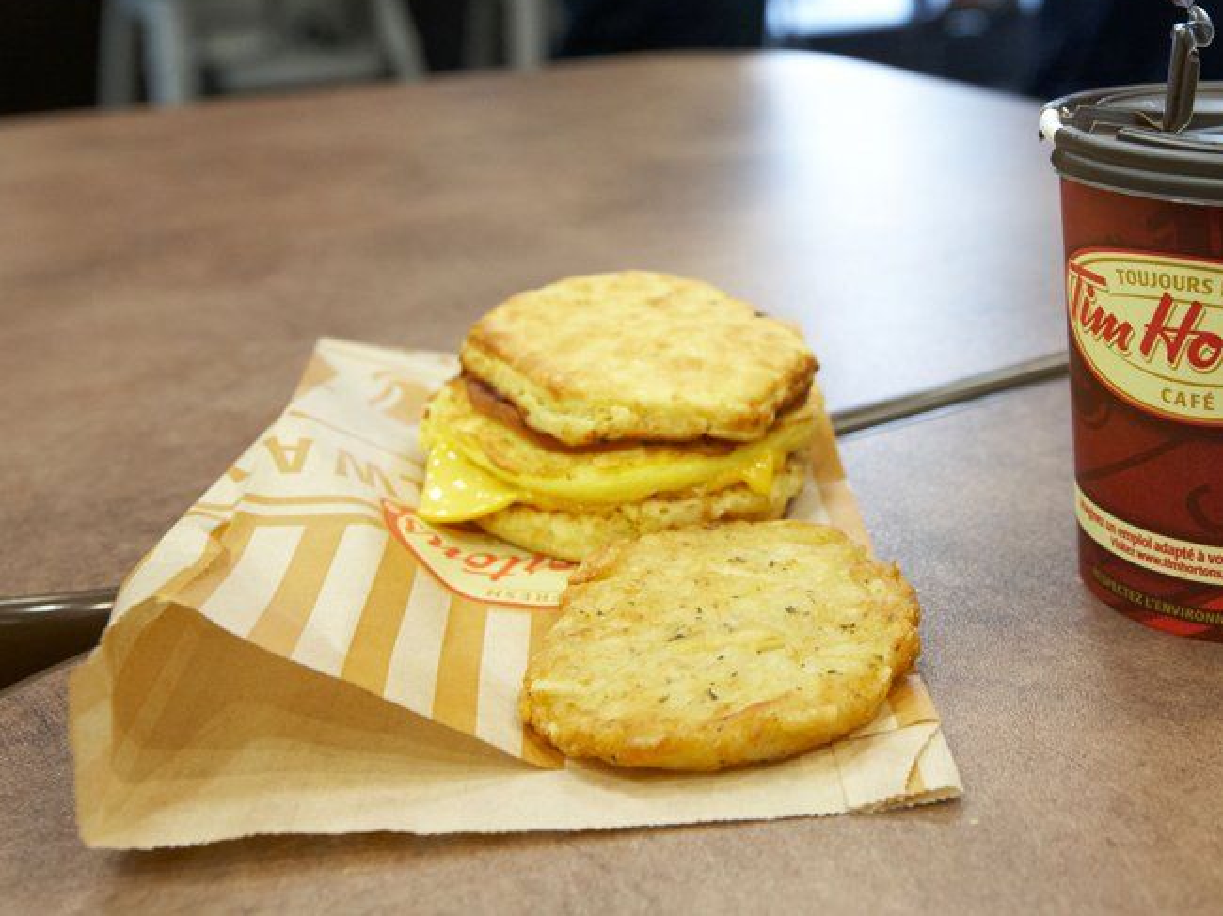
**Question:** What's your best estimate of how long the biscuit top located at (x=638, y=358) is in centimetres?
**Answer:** 8.3 centimetres

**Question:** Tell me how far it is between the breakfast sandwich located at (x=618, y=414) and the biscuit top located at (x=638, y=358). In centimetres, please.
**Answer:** 2.1 centimetres

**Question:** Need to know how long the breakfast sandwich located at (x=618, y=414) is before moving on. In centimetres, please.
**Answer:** 9.2 centimetres

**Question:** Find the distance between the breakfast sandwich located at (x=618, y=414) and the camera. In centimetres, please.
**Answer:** 41.1 centimetres

